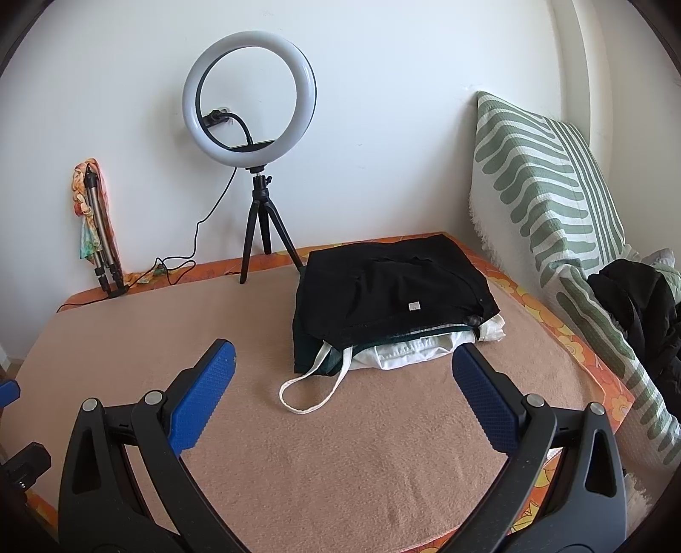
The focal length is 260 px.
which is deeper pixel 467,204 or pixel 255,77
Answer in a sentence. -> Pixel 467,204 is deeper.
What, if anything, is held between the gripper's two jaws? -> Nothing; the jaws are open and empty.
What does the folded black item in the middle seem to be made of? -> Soft fabric
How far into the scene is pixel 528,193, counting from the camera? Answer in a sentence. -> The depth is 45.3cm.
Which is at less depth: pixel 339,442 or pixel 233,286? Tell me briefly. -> Looks like pixel 339,442.
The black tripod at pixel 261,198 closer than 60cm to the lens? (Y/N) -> Y
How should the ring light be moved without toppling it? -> Grip it firmly by its stand, keep it upright, and mind the attached cable.
